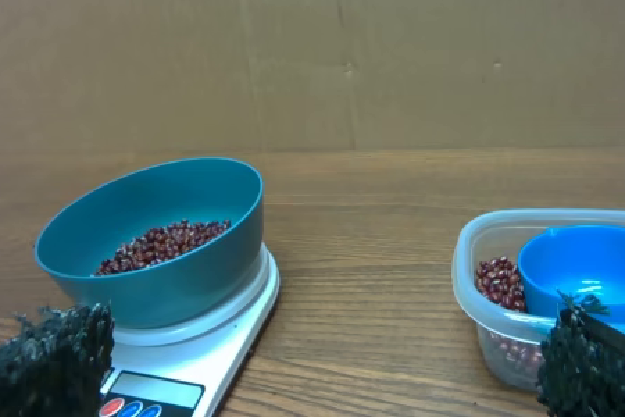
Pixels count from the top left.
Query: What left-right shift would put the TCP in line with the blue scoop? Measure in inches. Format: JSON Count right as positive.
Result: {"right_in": 7.4}
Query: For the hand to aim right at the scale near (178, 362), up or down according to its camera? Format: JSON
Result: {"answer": "down"}
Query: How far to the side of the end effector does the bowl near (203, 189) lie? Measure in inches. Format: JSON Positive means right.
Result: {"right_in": -4.9}
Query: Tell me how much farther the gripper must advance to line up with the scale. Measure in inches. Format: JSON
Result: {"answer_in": 5.9}
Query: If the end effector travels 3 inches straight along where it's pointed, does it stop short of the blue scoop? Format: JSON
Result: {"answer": true}
